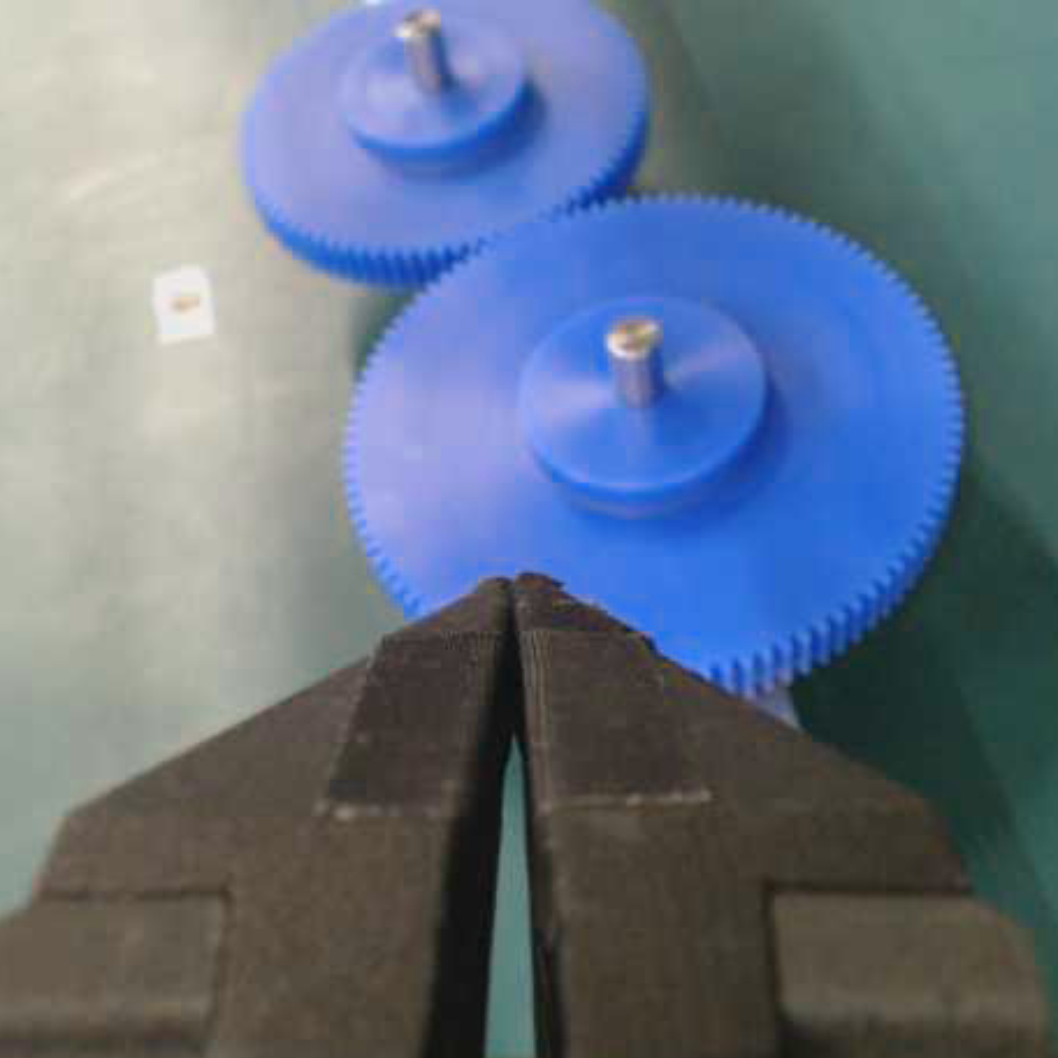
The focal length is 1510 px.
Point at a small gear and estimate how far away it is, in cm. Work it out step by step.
Location: (416, 128)
Opposite edges: (244, 142), (643, 142)
Apparent size = 643 − 244 = 399 px
True size ≈ 11.7 cm
Distance = focal length × true size / apparent size = 1510 × 11.7 / 399 = 44.3 cm
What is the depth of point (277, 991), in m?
0.079
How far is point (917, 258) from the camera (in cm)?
45.1
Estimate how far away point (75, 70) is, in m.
0.567
